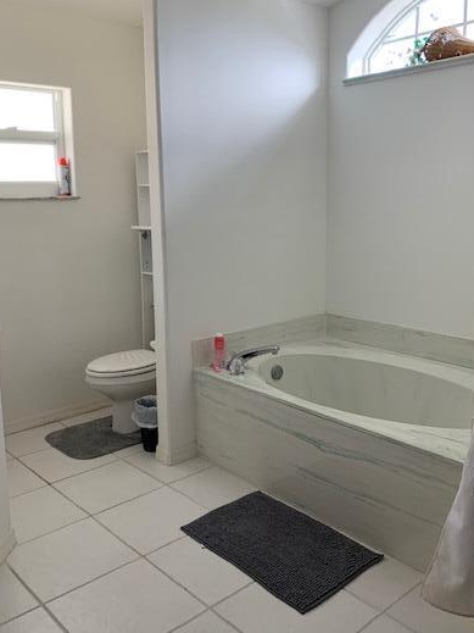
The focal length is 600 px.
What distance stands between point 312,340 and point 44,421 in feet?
5.40

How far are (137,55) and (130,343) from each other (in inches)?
71.0

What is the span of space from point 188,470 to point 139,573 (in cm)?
80

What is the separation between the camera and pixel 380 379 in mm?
3105

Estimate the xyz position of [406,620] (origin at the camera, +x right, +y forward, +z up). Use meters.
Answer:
(0.53, 1.91, -0.94)

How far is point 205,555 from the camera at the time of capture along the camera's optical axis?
224 cm

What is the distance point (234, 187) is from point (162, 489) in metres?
1.49

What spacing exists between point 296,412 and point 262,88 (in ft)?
5.44

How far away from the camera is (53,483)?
2.79m

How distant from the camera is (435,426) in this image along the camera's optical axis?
2.88 meters

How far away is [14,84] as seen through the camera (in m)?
3.19

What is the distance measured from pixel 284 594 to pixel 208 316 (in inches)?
54.0

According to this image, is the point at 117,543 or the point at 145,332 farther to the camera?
the point at 145,332

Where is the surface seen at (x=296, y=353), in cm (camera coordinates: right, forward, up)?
(32, 323, -20)

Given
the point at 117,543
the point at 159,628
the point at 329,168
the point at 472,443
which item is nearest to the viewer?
the point at 472,443

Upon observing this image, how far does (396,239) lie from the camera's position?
314 cm

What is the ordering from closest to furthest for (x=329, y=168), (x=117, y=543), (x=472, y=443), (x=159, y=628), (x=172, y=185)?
1. (x=472, y=443)
2. (x=159, y=628)
3. (x=117, y=543)
4. (x=172, y=185)
5. (x=329, y=168)

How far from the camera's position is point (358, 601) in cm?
199

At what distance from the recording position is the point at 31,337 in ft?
11.2

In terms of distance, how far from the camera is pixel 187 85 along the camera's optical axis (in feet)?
8.88

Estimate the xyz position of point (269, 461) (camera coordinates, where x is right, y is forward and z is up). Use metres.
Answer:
(0.14, 2.65, -0.64)

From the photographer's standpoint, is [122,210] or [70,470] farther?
[122,210]

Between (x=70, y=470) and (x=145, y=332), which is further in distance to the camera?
(x=145, y=332)
